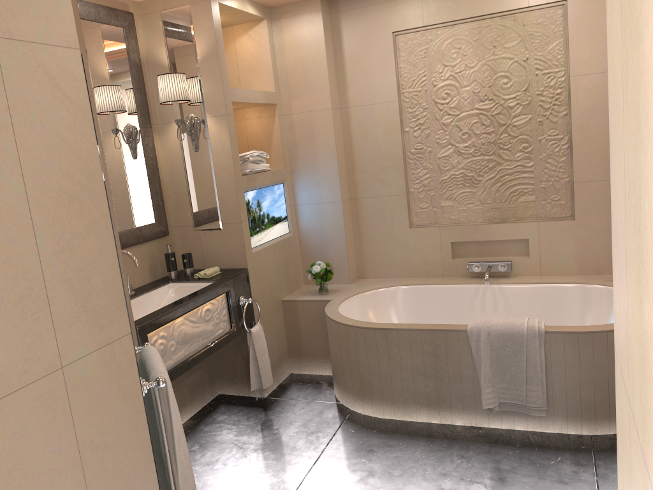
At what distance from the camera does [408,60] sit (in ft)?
12.4

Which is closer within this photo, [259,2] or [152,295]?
[152,295]

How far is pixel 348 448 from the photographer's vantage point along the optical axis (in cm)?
290

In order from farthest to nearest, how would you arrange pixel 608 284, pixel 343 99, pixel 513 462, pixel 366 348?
pixel 343 99, pixel 608 284, pixel 366 348, pixel 513 462

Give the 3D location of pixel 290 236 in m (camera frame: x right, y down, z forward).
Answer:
(-0.26, -0.06, 4.03)

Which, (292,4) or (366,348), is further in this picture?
(292,4)

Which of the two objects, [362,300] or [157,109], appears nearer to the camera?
[157,109]

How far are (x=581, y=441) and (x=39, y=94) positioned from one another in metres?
2.72

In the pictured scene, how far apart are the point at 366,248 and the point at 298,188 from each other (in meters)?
0.66

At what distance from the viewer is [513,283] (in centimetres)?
365

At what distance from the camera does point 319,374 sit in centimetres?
388

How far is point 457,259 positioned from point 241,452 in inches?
75.8

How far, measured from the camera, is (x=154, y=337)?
2.62 metres

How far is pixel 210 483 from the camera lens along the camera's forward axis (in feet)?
8.97

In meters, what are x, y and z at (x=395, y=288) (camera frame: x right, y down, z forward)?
(0.48, 0.30, 3.91)

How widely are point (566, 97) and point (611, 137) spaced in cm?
293

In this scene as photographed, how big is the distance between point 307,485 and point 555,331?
139 centimetres

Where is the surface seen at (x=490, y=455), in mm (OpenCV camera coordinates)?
(783, 1005, 2696)

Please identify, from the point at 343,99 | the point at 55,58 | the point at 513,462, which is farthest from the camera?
the point at 343,99

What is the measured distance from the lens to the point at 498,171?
372 centimetres

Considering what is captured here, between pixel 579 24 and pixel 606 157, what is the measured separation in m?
0.80

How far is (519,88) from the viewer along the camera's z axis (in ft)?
11.7

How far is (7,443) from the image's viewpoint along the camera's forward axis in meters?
1.01
